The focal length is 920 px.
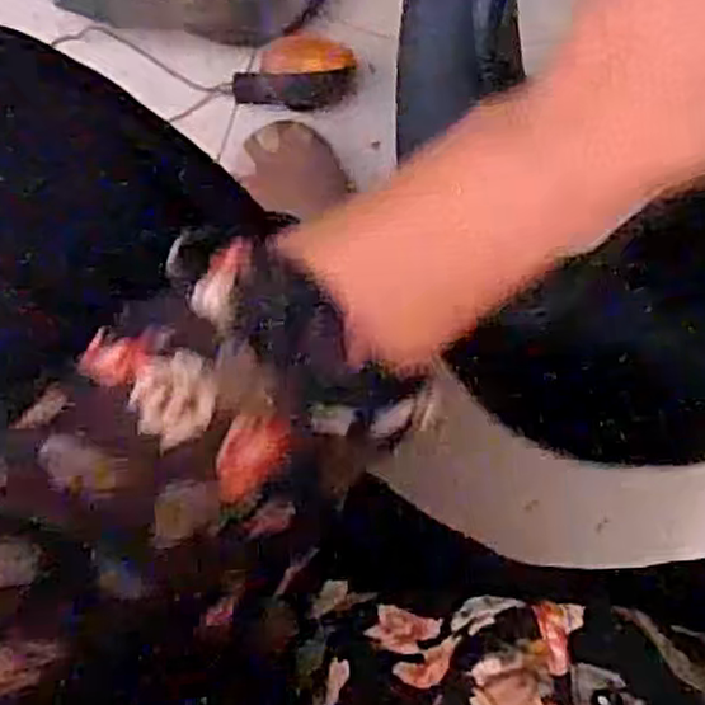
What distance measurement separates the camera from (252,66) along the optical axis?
2.415ft

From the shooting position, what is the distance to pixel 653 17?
0.241 metres

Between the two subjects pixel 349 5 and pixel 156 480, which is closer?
pixel 156 480

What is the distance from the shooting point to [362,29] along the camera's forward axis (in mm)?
721

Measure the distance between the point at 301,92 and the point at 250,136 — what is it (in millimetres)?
54

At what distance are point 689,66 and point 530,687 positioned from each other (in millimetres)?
174

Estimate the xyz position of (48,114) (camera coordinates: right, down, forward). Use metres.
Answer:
(-0.126, -0.098, 0.374)

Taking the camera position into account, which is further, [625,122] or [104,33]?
[104,33]

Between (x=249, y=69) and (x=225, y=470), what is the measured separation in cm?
53.3

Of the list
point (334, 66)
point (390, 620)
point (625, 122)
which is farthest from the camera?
point (334, 66)

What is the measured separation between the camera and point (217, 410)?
0.273m

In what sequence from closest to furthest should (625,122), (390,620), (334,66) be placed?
(625,122), (390,620), (334,66)

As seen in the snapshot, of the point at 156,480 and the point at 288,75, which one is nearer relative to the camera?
the point at 156,480

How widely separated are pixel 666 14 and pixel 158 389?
176mm

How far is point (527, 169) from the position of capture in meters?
0.264

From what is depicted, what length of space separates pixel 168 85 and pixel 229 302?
521 mm

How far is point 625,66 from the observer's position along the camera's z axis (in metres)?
0.249

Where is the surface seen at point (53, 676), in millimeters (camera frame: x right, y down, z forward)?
(-76, 82, 246)

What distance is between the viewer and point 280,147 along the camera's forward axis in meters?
0.700

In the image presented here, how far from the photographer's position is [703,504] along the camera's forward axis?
551mm

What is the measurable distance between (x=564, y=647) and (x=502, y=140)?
14.6cm

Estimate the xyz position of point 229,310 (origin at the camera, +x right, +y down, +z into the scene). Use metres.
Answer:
(-0.036, -0.012, 0.267)

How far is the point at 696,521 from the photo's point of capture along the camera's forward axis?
1.802 ft
